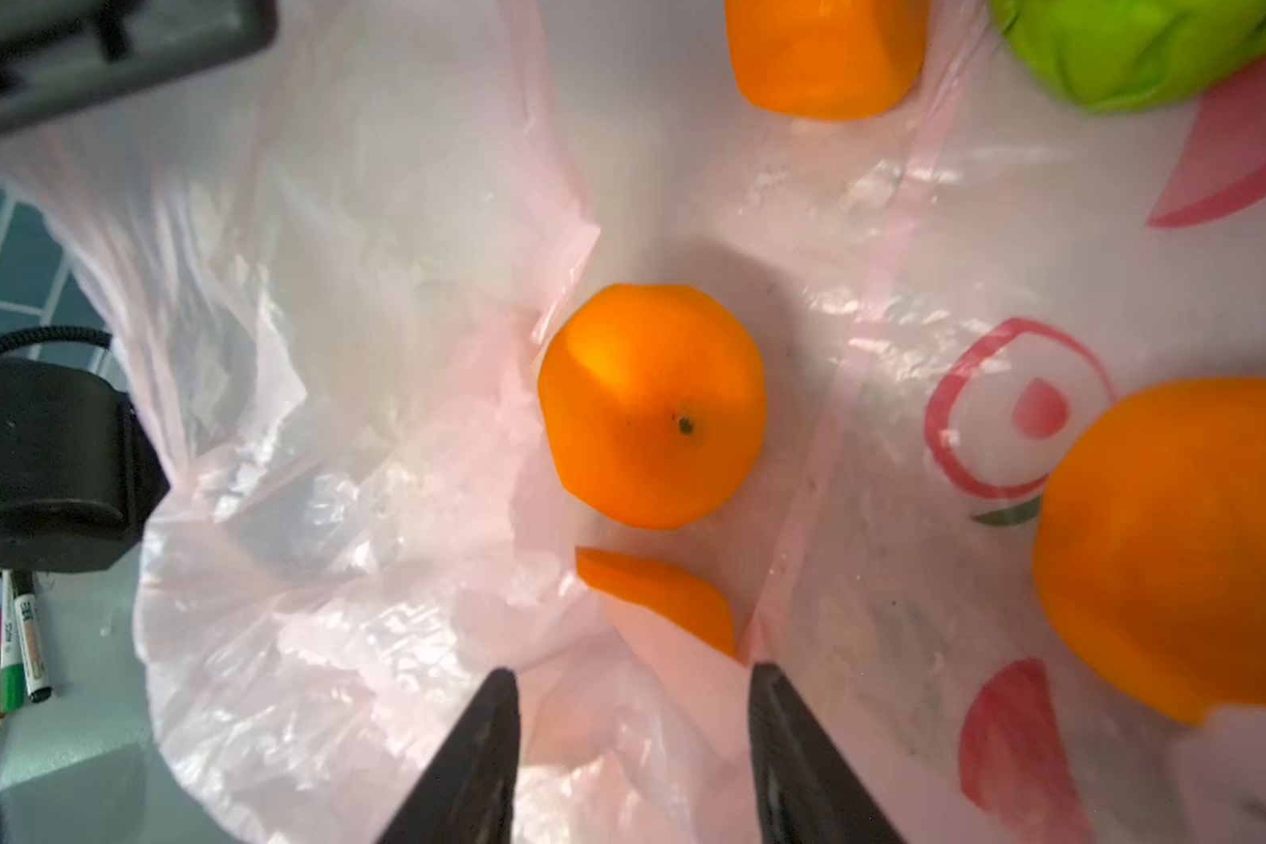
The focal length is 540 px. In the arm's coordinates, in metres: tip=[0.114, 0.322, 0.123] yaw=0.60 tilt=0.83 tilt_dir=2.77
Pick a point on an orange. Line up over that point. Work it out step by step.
Orange: at (652, 397)
Spot straight below the gripper: (788, 596)
Error right in the picture ≈ -0.019 m
Error up in the picture ≈ 0.057 m
Picture right, in the arm's axes = (cos(yaw), sin(yaw)) = (cos(0.60), sin(0.60)) = (0.825, 0.565)
Picture up, in the arm's axes = (-sin(yaw), cos(yaw)) = (-0.565, 0.825)
Move = error right * picture right + error up * picture up = -0.019 * (0.825, 0.565) + 0.057 * (-0.565, 0.825) = (-0.048, 0.036) m
Goal = tip + move = (0.114, 0.322) + (-0.048, 0.036) = (0.066, 0.358) m
Distance to move = sqrt((-0.048)^2 + 0.036^2) = 0.060 m
Lined up before moving (within 0.02 m)? 0.060 >= 0.02, so no
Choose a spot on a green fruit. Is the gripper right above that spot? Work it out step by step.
Green fruit: at (1129, 19)
Spot straight below the gripper: (788, 596)
Error right in the picture ≈ 0.097 m
Error up in the picture ≈ 0.133 m
Picture right, in the arm's axes = (cos(yaw), sin(yaw)) = (cos(0.60), sin(0.60)) = (0.825, 0.565)
Picture up, in the arm's axes = (-sin(yaw), cos(yaw)) = (-0.565, 0.825)
Move = error right * picture right + error up * picture up = 0.097 * (0.825, 0.565) + 0.133 * (-0.565, 0.825) = (0.005, 0.165) m
Goal = tip + move = (0.114, 0.322) + (0.005, 0.165) = (0.119, 0.487) m
Distance to move = sqrt(0.005^2 + 0.165^2) = 0.165 m
Lined up (within 0.02 m)? 0.165 >= 0.02, so no
